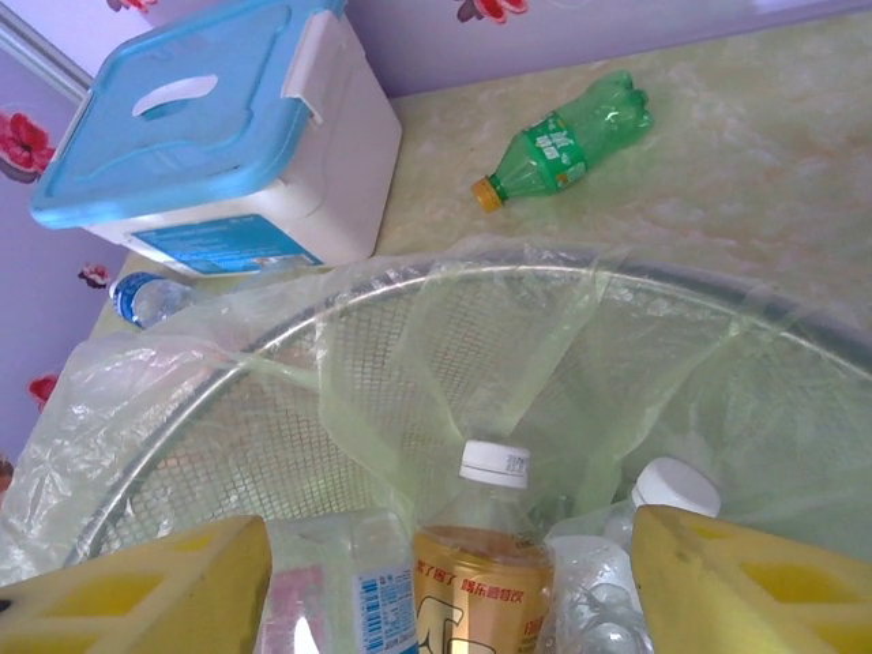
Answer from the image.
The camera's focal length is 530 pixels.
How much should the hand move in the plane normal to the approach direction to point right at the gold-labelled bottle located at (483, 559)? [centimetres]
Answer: 1.5 centimetres right / 10.0 centimetres down
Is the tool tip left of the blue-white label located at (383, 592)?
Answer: No
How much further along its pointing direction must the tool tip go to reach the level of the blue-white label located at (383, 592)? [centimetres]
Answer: About 6.0 centimetres
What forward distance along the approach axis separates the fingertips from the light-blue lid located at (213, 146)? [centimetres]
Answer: About 37.5 centimetres
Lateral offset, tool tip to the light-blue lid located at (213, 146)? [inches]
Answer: 7.2 inches left
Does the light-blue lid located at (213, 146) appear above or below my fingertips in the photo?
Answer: Above
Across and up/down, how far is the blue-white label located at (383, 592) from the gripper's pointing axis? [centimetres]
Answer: 2.1 centimetres left / 8.9 centimetres down
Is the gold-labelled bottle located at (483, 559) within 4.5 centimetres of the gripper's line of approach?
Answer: No
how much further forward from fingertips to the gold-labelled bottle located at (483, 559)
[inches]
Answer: About 3.3 inches
